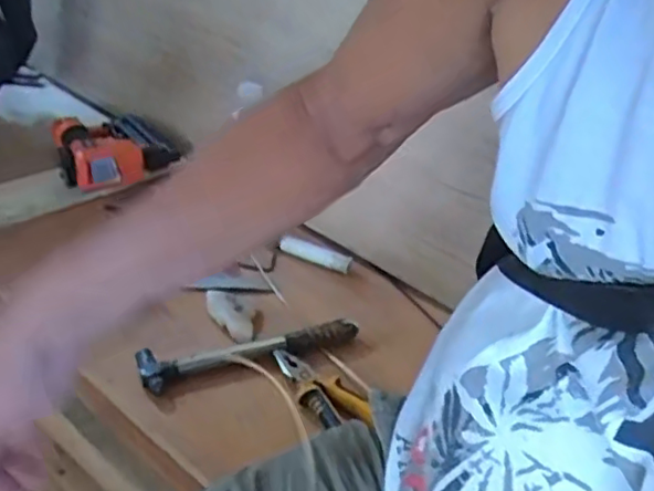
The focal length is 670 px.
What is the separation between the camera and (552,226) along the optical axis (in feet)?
0.811

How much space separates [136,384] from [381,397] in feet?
0.977

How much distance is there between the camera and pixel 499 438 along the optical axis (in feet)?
1.006

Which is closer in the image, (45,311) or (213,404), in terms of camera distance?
(45,311)

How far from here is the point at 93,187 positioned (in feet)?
2.905

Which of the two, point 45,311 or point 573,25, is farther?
point 45,311

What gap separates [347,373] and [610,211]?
48.3 cm

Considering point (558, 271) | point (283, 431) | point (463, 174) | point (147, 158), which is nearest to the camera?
point (558, 271)

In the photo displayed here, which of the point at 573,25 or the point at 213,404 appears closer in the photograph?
the point at 573,25

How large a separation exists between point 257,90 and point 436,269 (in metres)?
0.324

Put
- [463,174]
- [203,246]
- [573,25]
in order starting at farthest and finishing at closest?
[463,174], [203,246], [573,25]

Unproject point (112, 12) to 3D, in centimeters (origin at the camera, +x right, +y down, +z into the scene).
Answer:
(-33.9, -36.6, 104.6)

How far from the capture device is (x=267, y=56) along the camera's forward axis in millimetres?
1007

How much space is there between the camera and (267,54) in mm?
1004

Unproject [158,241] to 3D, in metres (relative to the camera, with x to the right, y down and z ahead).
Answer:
(-0.103, -0.002, 0.405)

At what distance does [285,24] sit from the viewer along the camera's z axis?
3.155 feet

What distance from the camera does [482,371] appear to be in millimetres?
338

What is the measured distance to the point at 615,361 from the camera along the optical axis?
251mm

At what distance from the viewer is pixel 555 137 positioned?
0.238 meters

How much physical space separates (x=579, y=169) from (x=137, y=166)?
2.493 feet

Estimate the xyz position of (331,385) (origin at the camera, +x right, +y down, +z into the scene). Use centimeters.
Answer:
(0.5, 13.7, 65.4)

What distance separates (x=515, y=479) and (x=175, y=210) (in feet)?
0.786
